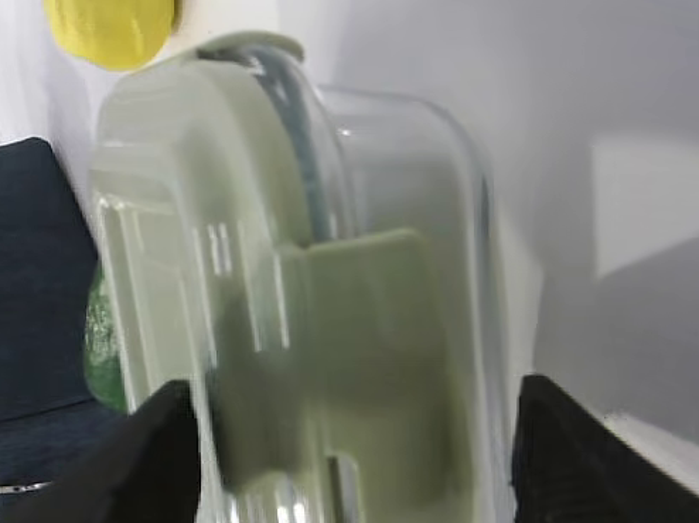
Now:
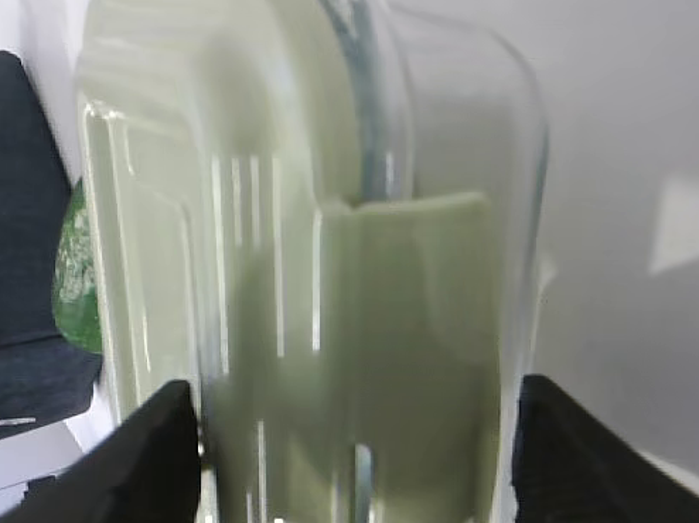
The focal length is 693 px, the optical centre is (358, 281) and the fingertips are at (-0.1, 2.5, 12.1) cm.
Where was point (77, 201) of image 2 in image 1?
[98, 268]
